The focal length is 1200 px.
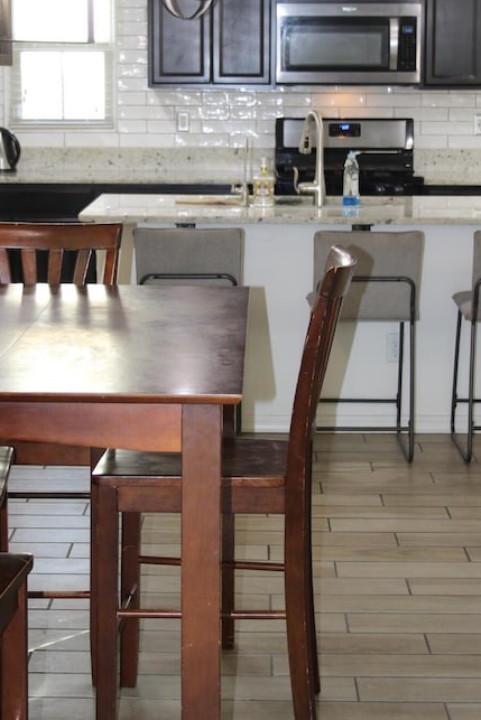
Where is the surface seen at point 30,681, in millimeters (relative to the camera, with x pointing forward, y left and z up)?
(2866, 489, -750)

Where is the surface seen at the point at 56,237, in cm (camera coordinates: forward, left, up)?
(345, 53, 35)

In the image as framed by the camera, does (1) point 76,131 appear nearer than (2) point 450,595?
No

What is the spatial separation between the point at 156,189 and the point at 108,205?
2.12 meters

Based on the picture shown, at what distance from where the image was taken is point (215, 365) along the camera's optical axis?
2.33 m

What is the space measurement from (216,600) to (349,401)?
273cm

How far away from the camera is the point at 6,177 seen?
7.05 metres

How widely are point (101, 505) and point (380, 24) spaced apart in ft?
16.5

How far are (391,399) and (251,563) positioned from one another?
2284 millimetres

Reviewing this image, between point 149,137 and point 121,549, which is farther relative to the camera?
point 149,137

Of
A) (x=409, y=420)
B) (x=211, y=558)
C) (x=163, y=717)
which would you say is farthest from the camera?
(x=409, y=420)

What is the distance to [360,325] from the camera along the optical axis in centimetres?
491

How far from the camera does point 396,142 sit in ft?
23.3

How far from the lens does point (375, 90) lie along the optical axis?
284 inches

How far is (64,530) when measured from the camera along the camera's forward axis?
386 cm

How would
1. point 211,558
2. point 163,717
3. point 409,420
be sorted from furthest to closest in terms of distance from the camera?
point 409,420
point 163,717
point 211,558

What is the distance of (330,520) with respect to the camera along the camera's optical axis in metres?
3.92

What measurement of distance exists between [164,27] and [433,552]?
423 centimetres

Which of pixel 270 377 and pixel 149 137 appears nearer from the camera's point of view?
pixel 270 377

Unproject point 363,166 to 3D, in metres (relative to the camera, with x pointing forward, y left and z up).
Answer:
(7.05, -0.73, 1.15)

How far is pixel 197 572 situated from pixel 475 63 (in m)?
5.38

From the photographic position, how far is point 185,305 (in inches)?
119

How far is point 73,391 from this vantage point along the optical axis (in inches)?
83.1
